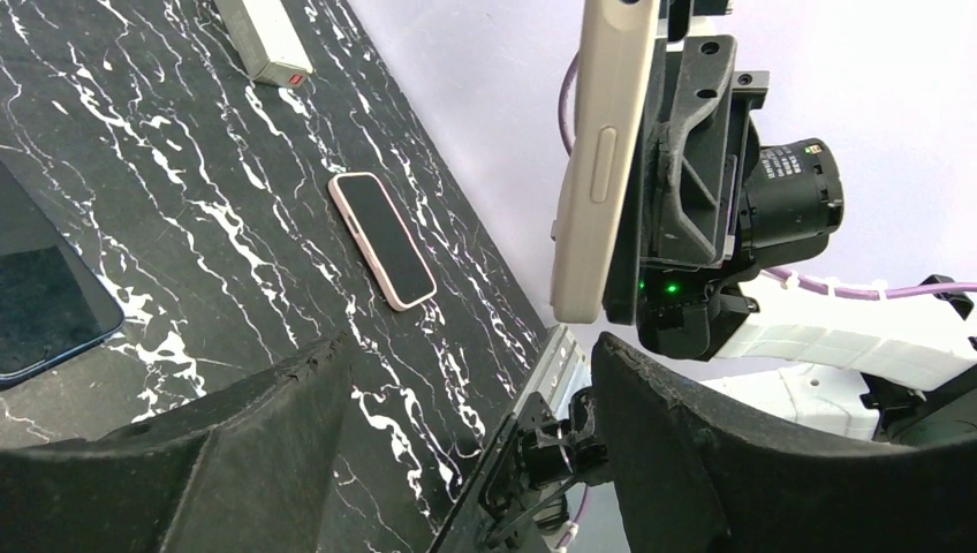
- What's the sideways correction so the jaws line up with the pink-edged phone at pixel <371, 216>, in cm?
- 10.9 centimetres to the left.
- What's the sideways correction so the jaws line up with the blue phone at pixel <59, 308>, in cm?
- 22.2 centimetres to the left.
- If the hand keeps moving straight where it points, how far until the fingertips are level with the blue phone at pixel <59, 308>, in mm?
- Approx. 75 millimetres.
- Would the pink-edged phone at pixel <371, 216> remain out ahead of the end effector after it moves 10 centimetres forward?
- Yep.
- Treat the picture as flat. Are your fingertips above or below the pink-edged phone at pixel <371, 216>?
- Below.
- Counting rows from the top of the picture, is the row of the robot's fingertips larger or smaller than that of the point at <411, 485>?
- Smaller.
